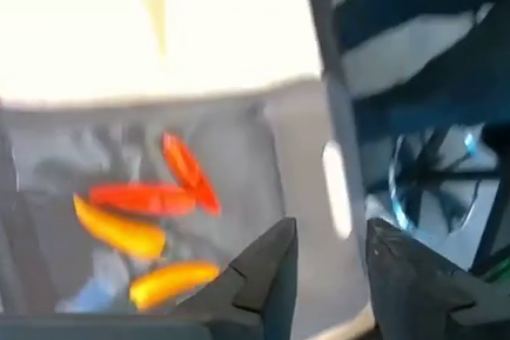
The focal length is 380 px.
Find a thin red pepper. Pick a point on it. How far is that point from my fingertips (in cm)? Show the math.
Where the fingertips would meet: at (336, 238), depth ≈ 11.0 cm
Thin red pepper: at (179, 157), depth ≈ 24.8 cm
Forward = object depth - fingertip depth = 24.8 - 11.0 = 13.8 cm
Right of the fingertips ≈ -9.0 cm
Down from the fingertips ≈ -2.8 cm
Total distance = √(forward² + right² + down²) = √(13.8² + (-9.0)² + (-2.8)²) = 16.7 cm
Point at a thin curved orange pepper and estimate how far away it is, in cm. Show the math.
Location: (174, 279)
Edge pixels: (131, 299), (212, 263)
Size in the image = √((212 - 131)² + (299 - 263)²) = 89 px
True size ≈ 5.3 cm
Depth = focal length × true size / size in the image = 380 × 5.3 / 89 = 22.6 cm
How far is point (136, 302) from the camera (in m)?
0.222
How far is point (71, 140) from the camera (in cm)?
21.9
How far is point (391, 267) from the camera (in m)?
0.083
